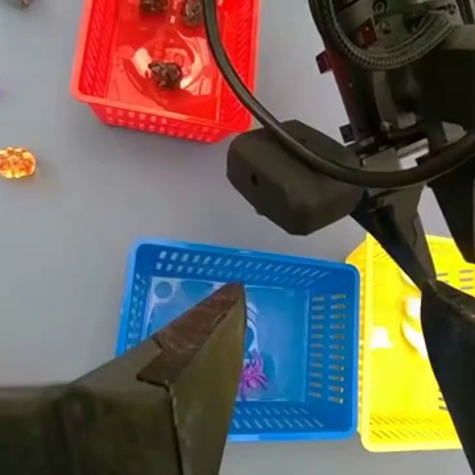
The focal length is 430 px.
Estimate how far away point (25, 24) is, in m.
0.308
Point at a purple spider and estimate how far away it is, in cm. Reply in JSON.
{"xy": [255, 380], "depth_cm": 30.8}
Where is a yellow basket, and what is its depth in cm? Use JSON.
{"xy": [404, 420], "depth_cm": 33.9}
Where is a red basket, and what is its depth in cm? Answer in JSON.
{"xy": [128, 37], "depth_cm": 33.1}
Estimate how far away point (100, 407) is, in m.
0.042
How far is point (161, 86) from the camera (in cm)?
33.0
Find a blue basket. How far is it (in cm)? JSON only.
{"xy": [301, 341], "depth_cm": 33.2}
